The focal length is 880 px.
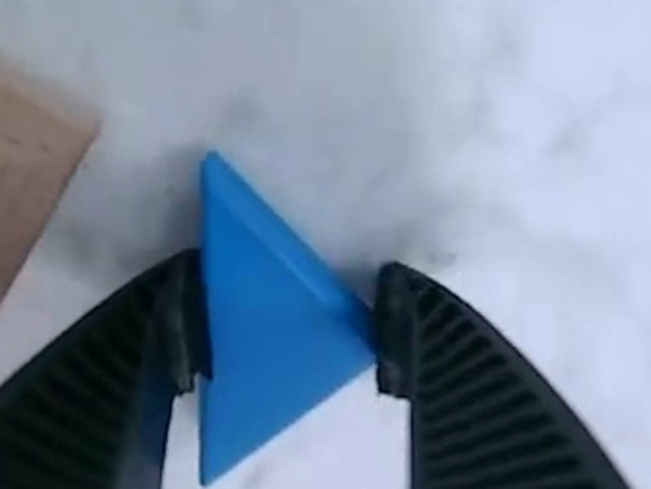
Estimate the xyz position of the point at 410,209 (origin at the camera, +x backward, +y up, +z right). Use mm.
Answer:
(-116, 5, 11)

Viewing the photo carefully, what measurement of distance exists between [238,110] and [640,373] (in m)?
0.067

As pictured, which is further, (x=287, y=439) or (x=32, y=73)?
(x=287, y=439)

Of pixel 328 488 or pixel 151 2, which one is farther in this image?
pixel 328 488

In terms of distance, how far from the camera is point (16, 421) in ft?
0.309

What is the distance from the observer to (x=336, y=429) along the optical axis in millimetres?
131

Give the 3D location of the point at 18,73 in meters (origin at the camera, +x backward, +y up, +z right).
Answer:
(-0.106, 0.021, -0.038)

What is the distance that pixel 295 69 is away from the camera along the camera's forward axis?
107 mm

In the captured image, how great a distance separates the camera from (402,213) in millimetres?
116

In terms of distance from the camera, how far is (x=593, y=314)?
0.408ft

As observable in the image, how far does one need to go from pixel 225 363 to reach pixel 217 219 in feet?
0.067

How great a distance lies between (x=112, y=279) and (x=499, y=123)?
55 millimetres

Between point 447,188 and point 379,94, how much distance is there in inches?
0.61

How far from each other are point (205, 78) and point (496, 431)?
52 millimetres

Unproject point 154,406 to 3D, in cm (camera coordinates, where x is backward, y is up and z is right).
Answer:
(-10.5, -1.9, -2.0)

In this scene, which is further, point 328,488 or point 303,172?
point 328,488

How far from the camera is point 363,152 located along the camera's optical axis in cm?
11.2

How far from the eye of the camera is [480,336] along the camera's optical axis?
0.108 m

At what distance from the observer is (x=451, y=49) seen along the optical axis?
0.106 metres

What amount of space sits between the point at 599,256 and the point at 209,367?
53 mm

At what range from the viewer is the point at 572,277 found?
4.78 inches
